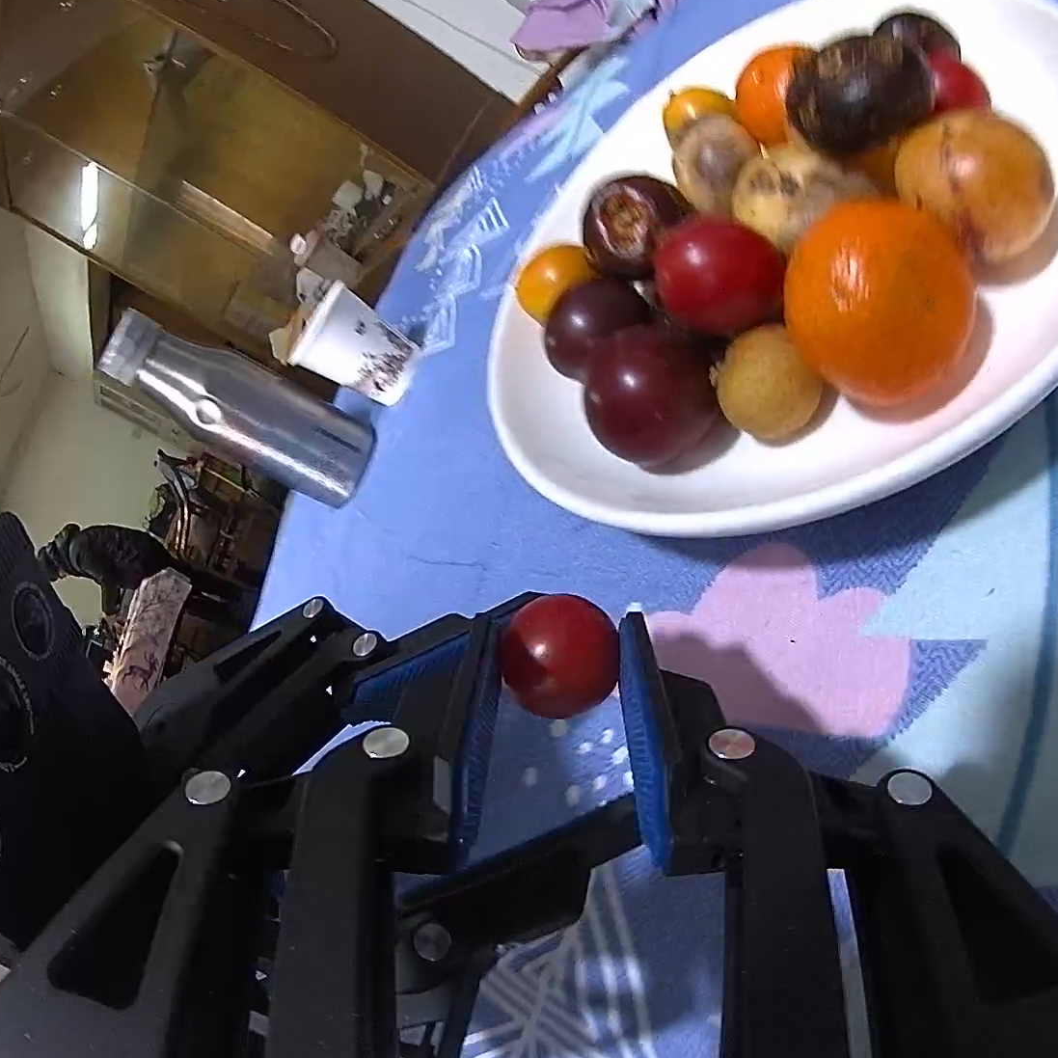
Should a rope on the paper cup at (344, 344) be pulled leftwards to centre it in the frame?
No.
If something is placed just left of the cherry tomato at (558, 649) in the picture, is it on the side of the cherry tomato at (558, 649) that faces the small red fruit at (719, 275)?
No.
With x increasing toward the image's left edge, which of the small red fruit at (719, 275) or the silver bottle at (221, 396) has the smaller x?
The small red fruit.
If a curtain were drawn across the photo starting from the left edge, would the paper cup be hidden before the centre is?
Yes.
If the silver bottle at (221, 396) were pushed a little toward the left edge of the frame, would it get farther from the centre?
Yes.
